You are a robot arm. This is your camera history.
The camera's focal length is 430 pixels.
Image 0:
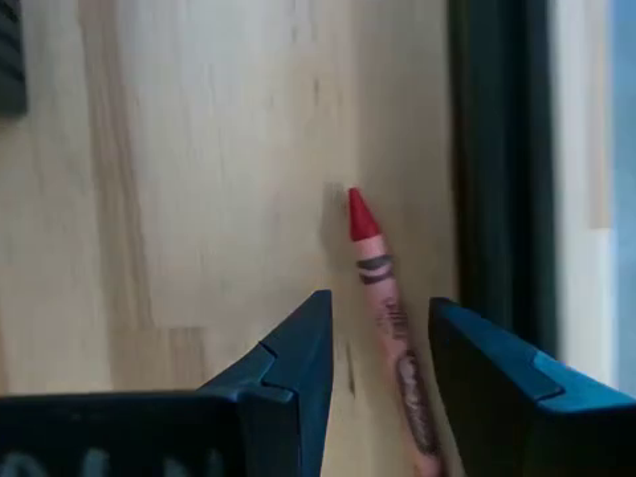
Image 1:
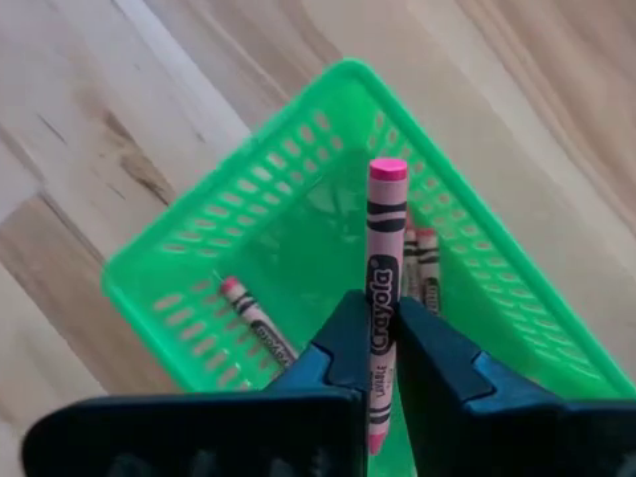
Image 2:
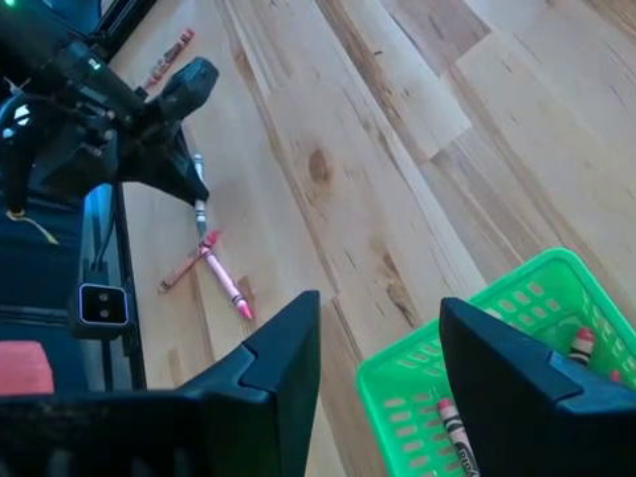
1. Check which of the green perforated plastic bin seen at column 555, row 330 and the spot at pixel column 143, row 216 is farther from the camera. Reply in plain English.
I think the spot at pixel column 143, row 216.
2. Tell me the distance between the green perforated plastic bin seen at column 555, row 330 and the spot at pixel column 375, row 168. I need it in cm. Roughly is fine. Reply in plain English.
Close to 16 centimetres.
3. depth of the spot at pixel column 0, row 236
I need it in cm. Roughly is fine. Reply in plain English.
It's about 224 centimetres away.
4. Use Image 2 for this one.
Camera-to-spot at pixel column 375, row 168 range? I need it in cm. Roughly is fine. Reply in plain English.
The camera is 30 centimetres from the spot at pixel column 375, row 168.
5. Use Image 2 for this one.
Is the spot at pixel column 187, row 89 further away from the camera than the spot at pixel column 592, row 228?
yes
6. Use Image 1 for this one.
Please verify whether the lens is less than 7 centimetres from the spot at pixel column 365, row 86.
no
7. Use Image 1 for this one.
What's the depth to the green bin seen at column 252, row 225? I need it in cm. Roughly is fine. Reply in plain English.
19 centimetres or so.
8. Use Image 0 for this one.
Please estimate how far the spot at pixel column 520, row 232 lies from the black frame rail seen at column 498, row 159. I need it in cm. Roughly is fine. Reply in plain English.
My estimate is 2 centimetres.
